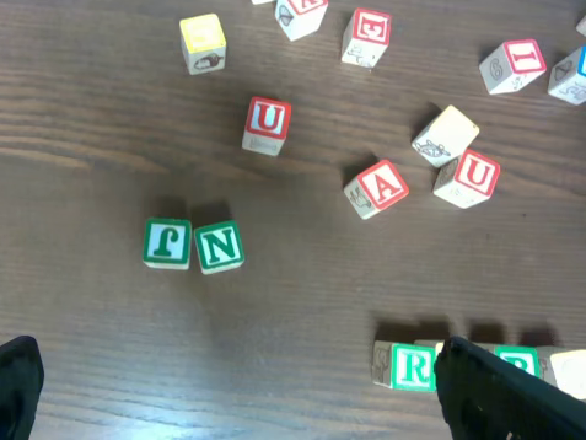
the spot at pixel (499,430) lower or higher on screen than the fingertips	Lower.
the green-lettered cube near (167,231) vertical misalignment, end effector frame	Down 53 mm.
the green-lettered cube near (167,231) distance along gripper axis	166 mm.
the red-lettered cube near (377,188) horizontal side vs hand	Right.
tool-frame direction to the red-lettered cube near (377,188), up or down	Down.
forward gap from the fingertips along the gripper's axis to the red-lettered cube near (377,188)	195 mm.
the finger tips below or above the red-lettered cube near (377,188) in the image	Below.
